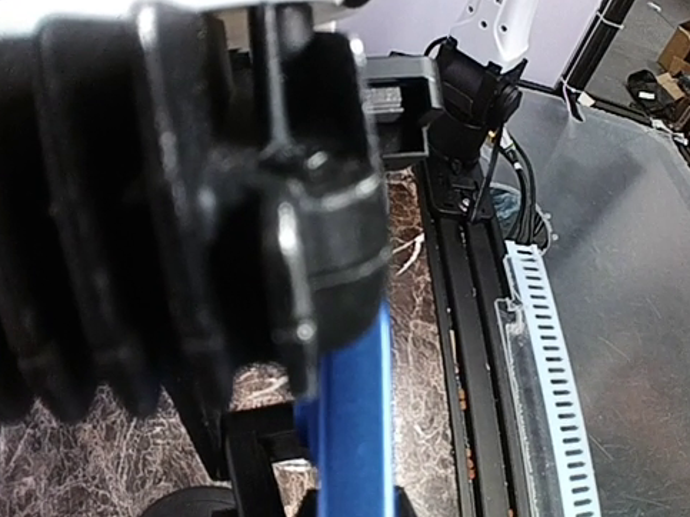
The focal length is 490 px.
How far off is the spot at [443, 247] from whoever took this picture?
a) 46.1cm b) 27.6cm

a)

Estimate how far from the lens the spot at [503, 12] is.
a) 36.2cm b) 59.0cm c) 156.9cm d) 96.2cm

a)

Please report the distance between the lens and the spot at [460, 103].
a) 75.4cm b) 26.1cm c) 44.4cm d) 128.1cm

c)

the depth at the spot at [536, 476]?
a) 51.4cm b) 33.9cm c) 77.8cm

b)

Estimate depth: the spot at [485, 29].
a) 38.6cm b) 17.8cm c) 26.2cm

a)

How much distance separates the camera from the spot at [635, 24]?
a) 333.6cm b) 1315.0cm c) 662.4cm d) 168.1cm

a)

